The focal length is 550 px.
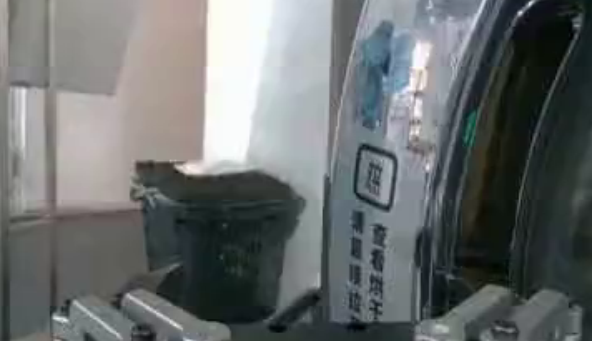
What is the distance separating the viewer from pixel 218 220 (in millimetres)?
1449

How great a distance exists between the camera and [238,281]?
1.51 m

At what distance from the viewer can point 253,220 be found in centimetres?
150.3

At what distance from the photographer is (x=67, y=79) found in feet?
4.55

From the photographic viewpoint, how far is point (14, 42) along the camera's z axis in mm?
1237

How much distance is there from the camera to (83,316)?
146mm
